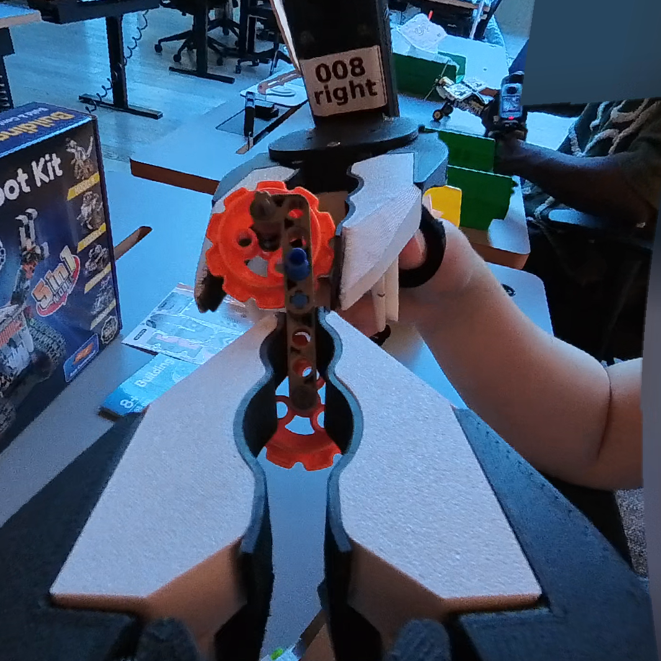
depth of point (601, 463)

394 mm

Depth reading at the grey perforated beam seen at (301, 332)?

127 mm

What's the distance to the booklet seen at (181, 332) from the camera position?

557 mm

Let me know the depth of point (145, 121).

3287 mm

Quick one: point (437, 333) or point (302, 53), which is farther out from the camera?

point (437, 333)

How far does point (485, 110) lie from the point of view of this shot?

1308 mm

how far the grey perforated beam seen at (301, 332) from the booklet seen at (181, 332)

458 mm

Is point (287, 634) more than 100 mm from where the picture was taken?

yep

